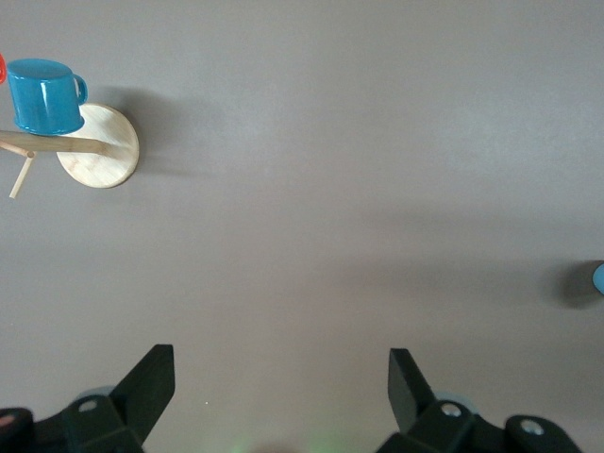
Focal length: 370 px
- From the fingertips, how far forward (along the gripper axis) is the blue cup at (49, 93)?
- Around 27.7 cm to go.
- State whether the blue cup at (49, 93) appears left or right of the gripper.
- Left, no doubt.
